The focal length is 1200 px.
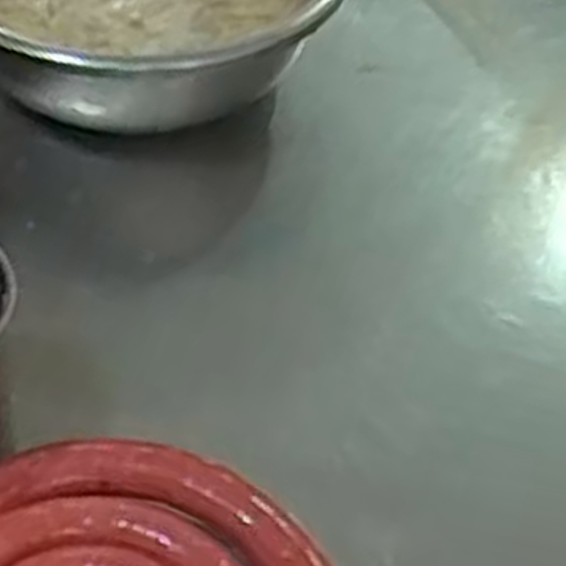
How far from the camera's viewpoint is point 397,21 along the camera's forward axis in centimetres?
112.2

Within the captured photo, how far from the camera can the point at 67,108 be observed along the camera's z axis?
37.81 inches

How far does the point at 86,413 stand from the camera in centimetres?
82.8

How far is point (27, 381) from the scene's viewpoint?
0.826m

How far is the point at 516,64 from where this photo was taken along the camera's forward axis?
110.7 centimetres

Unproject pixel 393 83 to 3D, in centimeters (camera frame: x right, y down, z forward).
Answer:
(9.4, -16.8, 105.8)

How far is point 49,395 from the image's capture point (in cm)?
82.6

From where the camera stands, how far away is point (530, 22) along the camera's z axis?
1148 mm

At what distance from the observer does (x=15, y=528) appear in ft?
2.263

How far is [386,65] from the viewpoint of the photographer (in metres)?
1.075

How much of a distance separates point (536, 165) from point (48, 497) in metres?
0.512

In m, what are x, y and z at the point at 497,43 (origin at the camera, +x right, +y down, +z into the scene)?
(0.192, -0.213, 1.125)

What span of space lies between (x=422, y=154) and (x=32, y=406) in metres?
0.381

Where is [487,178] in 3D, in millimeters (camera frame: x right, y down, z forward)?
(164, -82, 993)

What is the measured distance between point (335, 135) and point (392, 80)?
3.93 inches
